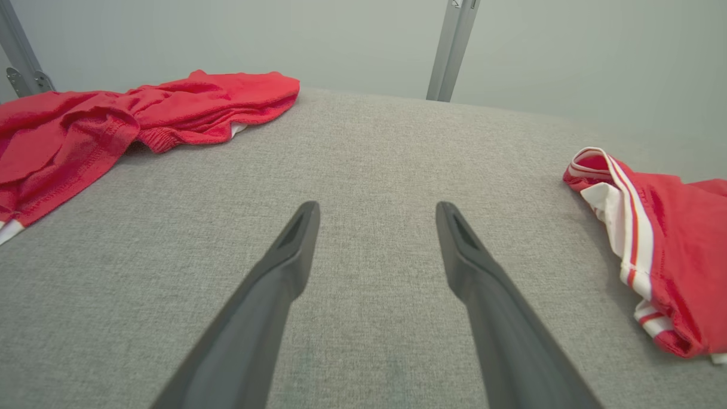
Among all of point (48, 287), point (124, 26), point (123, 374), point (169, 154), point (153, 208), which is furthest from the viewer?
point (124, 26)

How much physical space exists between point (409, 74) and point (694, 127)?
2.853ft

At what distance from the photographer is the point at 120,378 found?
0.454 ft

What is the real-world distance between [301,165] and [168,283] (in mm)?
133

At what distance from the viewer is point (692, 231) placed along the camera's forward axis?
0.676ft

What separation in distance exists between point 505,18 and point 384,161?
0.593 m

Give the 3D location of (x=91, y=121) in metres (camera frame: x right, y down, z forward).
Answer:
(-0.209, -0.064, 0.217)

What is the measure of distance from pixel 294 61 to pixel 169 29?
281mm

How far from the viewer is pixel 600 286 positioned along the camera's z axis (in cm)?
19.8

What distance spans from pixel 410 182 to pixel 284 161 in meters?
0.113

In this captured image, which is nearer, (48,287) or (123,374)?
(123,374)

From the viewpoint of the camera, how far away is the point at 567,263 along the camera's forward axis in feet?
0.686

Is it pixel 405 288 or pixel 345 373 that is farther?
pixel 405 288

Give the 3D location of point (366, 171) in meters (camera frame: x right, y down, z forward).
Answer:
(0.003, -0.030, 0.262)

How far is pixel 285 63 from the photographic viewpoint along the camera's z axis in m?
0.680

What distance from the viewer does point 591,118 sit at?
0.775m

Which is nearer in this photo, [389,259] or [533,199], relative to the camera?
[389,259]

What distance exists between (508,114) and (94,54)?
914mm

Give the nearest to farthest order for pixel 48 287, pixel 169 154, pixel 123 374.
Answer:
pixel 123 374, pixel 48 287, pixel 169 154

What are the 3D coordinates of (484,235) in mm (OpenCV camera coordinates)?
(92, 24, 220)

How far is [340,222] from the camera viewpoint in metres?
0.216

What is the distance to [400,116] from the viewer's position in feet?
1.181

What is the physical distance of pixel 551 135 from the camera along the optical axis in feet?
1.215
